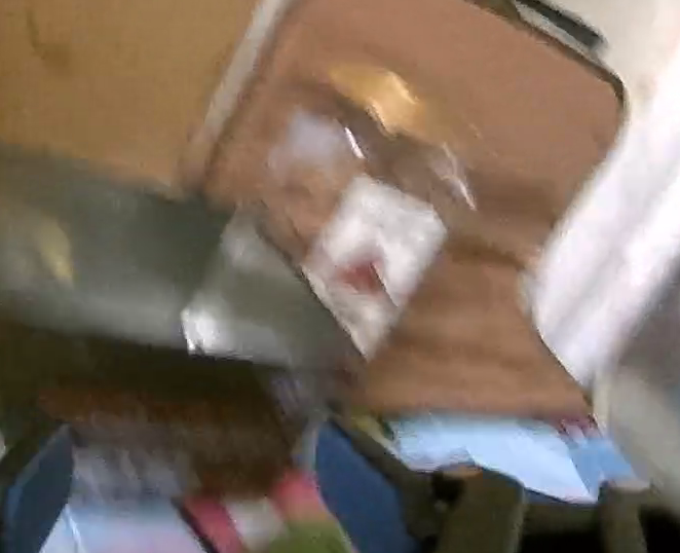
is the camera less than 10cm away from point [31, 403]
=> No
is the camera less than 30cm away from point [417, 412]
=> No
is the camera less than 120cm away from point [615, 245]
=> Yes
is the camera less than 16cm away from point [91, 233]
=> No
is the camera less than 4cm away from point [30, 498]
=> No
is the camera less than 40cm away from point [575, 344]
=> No
